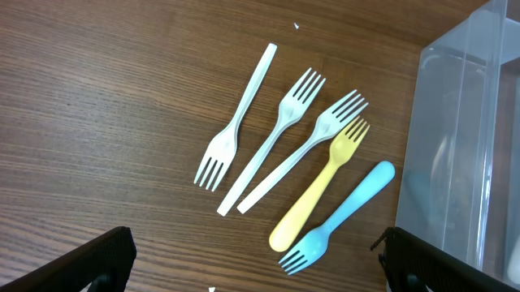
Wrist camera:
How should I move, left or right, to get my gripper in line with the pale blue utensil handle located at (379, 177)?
Right

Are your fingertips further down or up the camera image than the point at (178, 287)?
Up

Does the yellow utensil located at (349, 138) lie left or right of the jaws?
Right

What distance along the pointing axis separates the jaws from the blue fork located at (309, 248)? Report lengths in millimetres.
Around 110 mm

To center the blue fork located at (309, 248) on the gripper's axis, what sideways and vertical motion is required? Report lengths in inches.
Right 1.9 in and down 4.9 in

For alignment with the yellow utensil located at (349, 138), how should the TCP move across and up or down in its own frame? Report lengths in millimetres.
Right 96 mm and down 44 mm

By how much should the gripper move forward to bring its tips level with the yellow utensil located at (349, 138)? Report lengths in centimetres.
Around 18.7 cm

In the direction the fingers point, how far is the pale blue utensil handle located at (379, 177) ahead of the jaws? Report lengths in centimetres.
Around 16.3 cm

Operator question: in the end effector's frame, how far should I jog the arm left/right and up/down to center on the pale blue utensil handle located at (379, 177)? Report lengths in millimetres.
Right 126 mm and down 78 mm

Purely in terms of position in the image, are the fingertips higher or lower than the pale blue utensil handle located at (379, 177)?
Lower

